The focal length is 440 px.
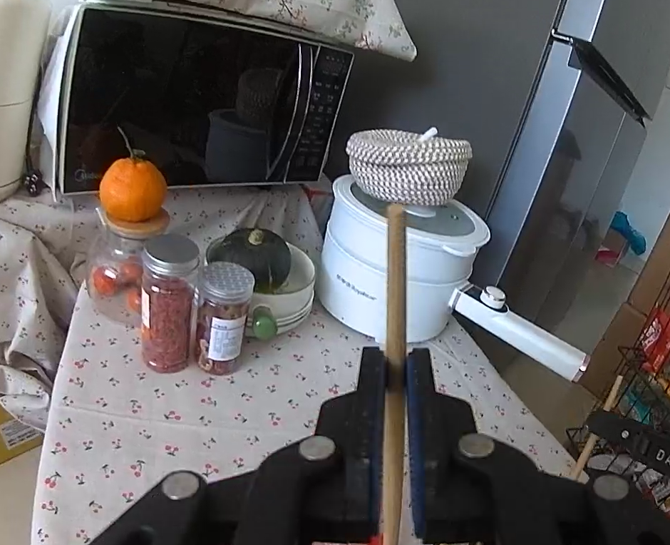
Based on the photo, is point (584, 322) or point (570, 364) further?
point (584, 322)

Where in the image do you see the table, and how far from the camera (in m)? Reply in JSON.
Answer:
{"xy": [243, 415], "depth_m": 0.447}

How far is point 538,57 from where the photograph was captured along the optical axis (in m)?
0.603

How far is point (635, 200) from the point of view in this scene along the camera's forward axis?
7.623 ft

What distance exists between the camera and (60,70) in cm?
42.9

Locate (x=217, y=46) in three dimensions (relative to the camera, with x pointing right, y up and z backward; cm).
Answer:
(-16.7, 29.8, -52.2)

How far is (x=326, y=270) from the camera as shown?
24.57 inches

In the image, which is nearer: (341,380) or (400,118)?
(341,380)

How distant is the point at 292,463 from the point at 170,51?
0.556m

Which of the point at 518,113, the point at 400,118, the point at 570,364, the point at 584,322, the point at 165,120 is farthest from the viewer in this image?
the point at 584,322

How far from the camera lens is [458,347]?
654 mm

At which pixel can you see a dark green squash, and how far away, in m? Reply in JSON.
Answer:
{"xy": [256, 255], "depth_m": 0.545}

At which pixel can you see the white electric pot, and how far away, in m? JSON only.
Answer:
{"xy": [356, 270], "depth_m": 0.576}

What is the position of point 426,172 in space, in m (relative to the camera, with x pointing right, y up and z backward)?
(0.115, 0.127, -0.539)

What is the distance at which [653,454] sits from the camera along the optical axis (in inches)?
6.63

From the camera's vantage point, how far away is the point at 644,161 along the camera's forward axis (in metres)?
2.242

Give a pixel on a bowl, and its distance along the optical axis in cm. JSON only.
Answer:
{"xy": [291, 294], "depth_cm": 53.6}

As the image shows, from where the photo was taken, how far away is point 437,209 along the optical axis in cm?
63.4

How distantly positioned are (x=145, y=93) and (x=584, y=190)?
0.879 m

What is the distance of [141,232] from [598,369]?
122.0 cm

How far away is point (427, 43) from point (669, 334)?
674mm
